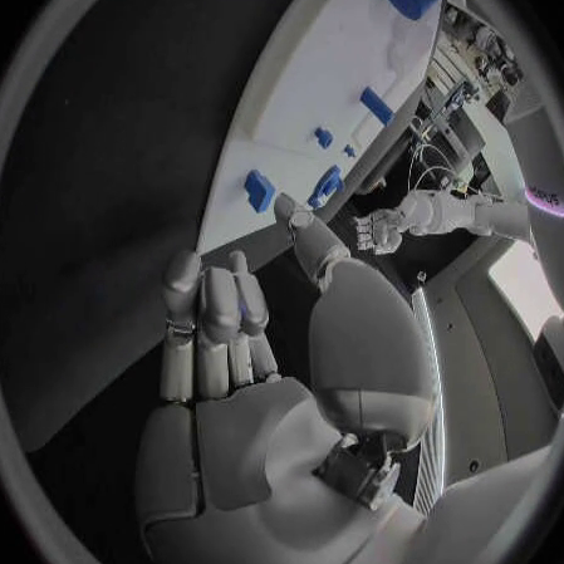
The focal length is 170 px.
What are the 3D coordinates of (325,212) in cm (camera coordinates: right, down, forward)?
(16.5, -20.8, 60.2)

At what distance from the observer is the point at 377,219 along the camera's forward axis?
452 millimetres

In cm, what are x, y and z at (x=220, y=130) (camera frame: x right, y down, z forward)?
(-3.9, -7.8, 8.7)

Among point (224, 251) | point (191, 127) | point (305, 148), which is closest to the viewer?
point (191, 127)

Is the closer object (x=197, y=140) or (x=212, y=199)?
(x=197, y=140)

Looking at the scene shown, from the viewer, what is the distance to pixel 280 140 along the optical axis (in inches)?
4.24

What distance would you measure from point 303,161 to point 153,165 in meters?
0.16

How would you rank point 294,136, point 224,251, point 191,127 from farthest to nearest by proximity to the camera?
point 224,251, point 294,136, point 191,127

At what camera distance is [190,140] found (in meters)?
0.08

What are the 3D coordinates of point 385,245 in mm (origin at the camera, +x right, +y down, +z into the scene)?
(297, -84, 431)

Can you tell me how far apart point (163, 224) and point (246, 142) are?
0.254 feet

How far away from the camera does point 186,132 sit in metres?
0.07

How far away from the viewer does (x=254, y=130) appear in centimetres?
8.5

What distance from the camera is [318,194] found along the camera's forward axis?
287mm

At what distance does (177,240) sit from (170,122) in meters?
0.08

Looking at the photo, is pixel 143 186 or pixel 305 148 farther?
pixel 305 148

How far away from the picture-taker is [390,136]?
1.342 ft

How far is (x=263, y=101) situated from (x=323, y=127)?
85mm

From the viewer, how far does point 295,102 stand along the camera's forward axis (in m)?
0.09

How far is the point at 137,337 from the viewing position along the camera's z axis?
0.16 m

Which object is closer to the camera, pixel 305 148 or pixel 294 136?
pixel 294 136

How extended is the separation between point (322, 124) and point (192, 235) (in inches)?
5.67

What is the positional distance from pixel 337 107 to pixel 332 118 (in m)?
0.01
